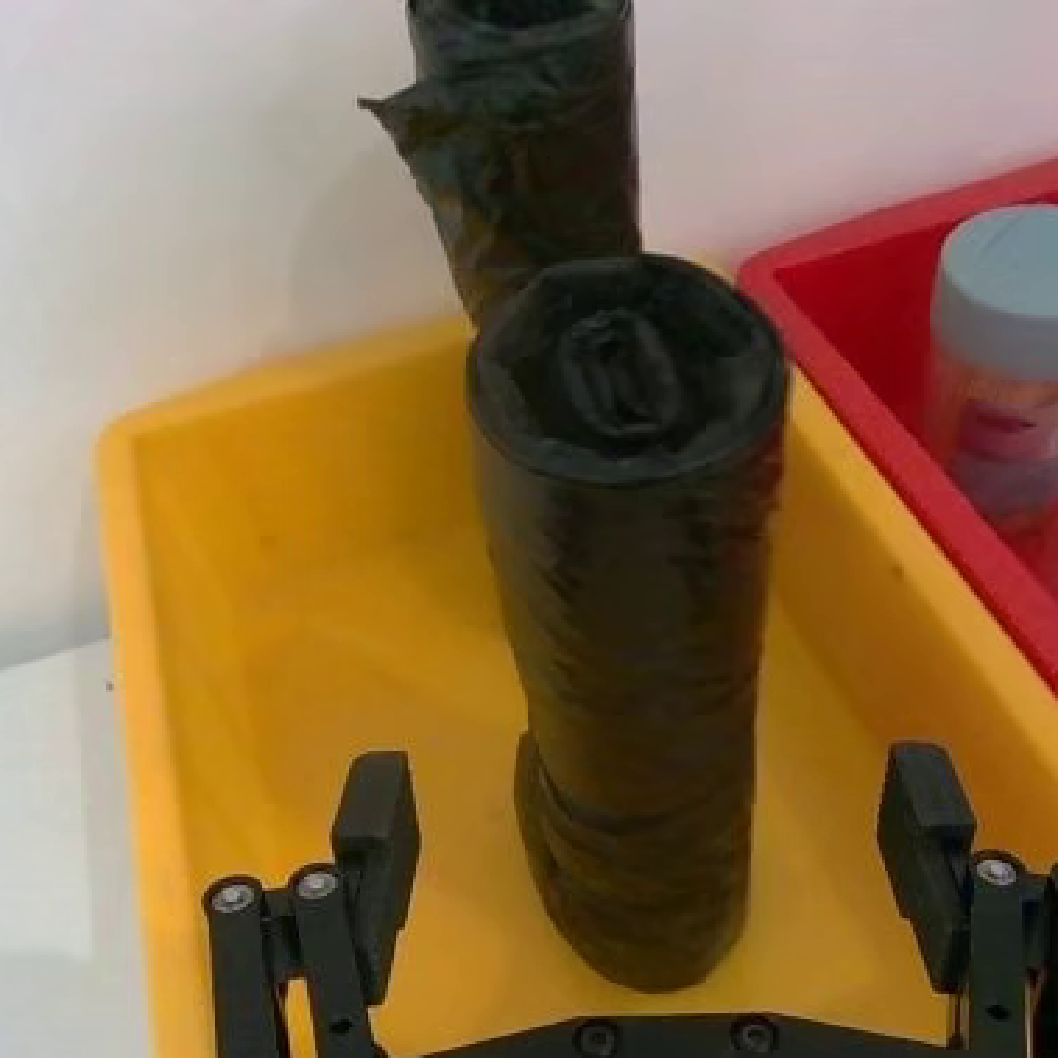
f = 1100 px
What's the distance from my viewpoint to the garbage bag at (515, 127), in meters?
0.211 meters.

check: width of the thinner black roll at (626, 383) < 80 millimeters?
Yes.

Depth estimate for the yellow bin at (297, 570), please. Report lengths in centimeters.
34.6 centimeters.

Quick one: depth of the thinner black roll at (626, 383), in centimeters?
14.3 centimeters.

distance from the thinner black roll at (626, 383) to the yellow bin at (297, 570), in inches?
9.0 inches.

